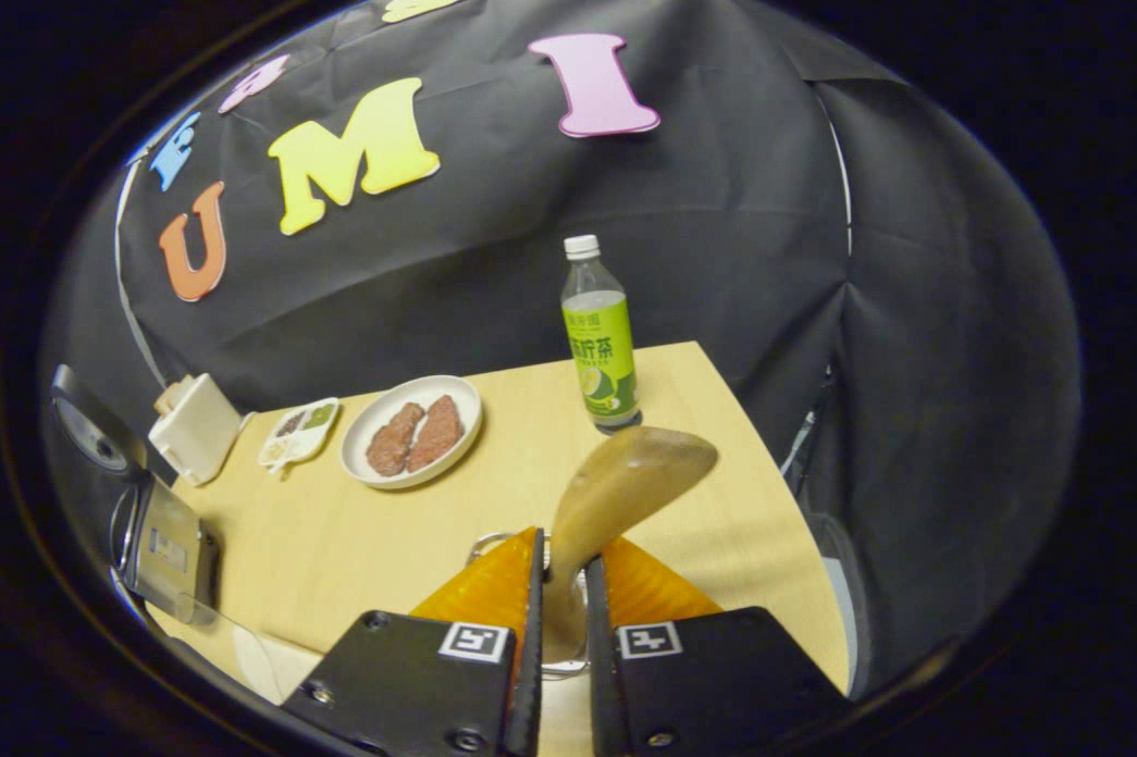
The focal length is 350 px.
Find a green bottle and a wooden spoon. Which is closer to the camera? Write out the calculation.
Green bottle: pixel (594, 296), depth ≈ 30.0 cm
Wooden spoon: pixel (667, 470), depth ≈ 8.2 cm
Compare the depths: 8.2 < 30.0
Answer: wooden spoon
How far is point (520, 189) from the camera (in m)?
0.482
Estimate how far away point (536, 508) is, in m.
0.306
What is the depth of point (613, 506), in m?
0.090
